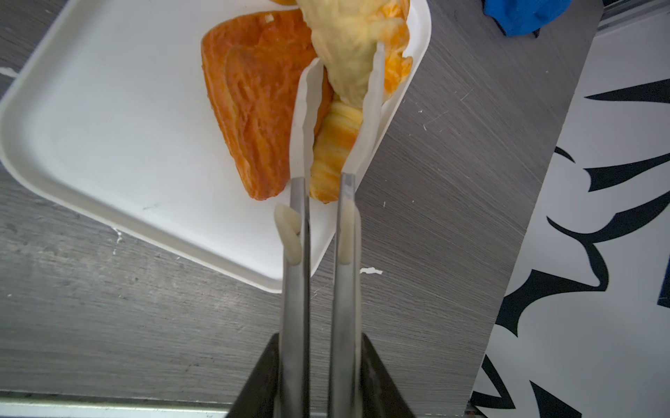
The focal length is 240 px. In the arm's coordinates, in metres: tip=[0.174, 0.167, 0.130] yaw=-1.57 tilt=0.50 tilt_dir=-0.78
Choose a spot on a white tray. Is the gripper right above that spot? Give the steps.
White tray: at (112, 142)
Going straight down, the gripper lands at: (266, 255)
Offset right in the picture ≈ -0.100 m
Offset up in the picture ≈ 0.086 m
Picture right, in the arm's axes = (cos(yaw), sin(yaw)) = (cos(-1.57), sin(-1.57)) = (0.001, -1.000)
Picture up, in the arm's axes = (-sin(yaw), cos(yaw)) = (1.000, 0.001)
Move = offset right × picture right + offset up × picture up = -0.100 × (0.001, -1.000) + 0.086 × (1.000, 0.001) = (0.086, 0.100) m
Goal = tip + move = (0.174, 0.167) + (0.086, 0.100) = (0.260, 0.267) m
Length of the move = √(0.086² + 0.100²) = 0.132 m
Lined up (within 0.02 m)? 0.132 ≥ 0.02, so no
